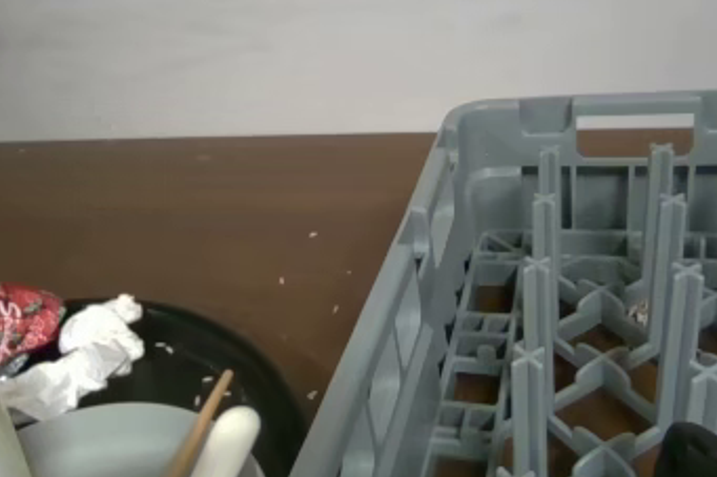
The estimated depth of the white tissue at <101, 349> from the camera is 38.3 centimetres.
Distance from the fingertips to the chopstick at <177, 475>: 21.7 centimetres.
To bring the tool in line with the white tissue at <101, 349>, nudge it left.
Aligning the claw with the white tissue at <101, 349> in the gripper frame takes 12.0 centimetres to the left and 16.2 centimetres down.
